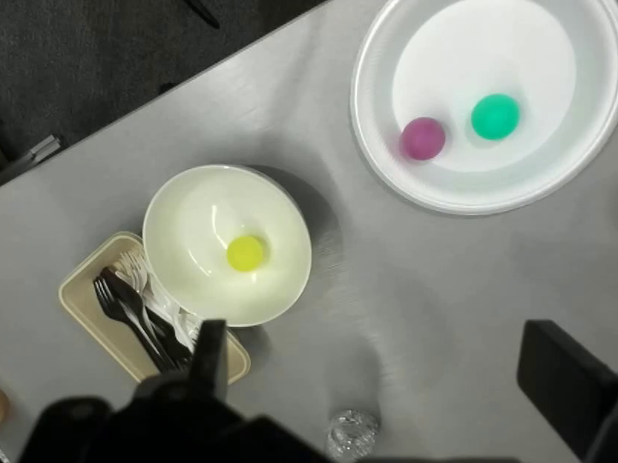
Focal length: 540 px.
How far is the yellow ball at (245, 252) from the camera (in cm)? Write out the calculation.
Real size ≈ 3.9 cm
Edges: (245, 235), (245, 272)
Size in the image = 272 − 235 = 37 px
Depth = focal length × real size ÷ size in the image = 540 × 3.9 ÷ 37 = 56.9 cm
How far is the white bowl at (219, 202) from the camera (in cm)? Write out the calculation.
Real size ≈ 17.5 cm
Edges: (144, 245), (311, 245)
Size in the image = 311 − 144 = 167 px
Depth = focal length × real size ÷ size in the image = 540 × 17.5 ÷ 167 = 56.6 cm
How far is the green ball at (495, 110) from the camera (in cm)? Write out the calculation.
Real size ≈ 3.9 cm
Edges: (495, 94), (495, 140)
Size in the image = 140 − 94 = 46 px
Depth = focal length × real size ÷ size in the image = 540 × 3.9 ÷ 46 = 45.8 cm
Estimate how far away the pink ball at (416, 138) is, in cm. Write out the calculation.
Real size ≈ 4.0 cm
Edges: (400, 138), (445, 138)
Size in the image = 445 − 400 = 45 px
Depth = focal length × real size ÷ size in the image = 540 × 4.0 ÷ 45 = 48.0 cm
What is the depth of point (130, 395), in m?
0.766
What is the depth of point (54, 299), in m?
0.728
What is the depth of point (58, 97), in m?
1.464
